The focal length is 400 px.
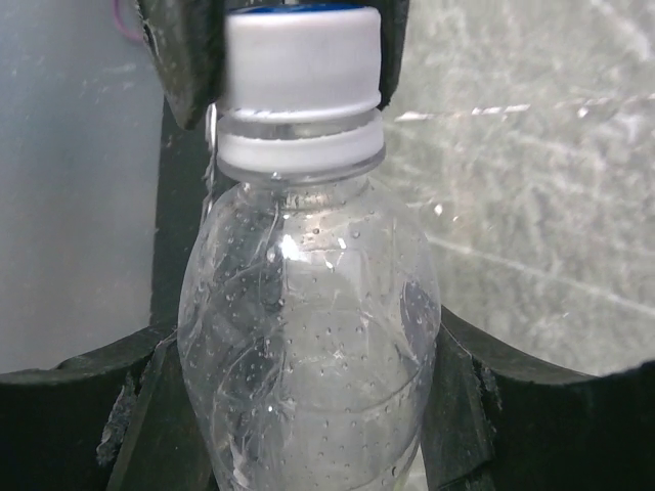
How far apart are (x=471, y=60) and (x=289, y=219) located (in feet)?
1.13

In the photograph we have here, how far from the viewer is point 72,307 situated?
36.5 centimetres

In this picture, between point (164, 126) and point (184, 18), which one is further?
point (164, 126)

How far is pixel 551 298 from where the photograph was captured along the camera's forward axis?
0.997ft

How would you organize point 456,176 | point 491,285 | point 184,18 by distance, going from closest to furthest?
point 184,18 → point 491,285 → point 456,176

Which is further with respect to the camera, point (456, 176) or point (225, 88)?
point (456, 176)

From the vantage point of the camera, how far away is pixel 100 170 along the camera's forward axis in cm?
38.9

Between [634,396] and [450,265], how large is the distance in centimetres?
29.0

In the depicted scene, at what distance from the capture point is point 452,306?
0.31 m

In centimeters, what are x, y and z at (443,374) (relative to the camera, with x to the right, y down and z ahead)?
(2.6, 3.2, 9.7)

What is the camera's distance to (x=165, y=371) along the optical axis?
86 millimetres

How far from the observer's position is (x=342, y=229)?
0.07 m

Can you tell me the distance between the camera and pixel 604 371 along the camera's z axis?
0.946 ft

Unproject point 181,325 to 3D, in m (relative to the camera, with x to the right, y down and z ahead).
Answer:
(-0.036, 0.020, 0.095)

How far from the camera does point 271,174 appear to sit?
66 mm

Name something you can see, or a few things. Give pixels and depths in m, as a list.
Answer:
- bottle (306, 338): 0.075 m

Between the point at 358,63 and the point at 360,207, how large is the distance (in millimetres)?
25
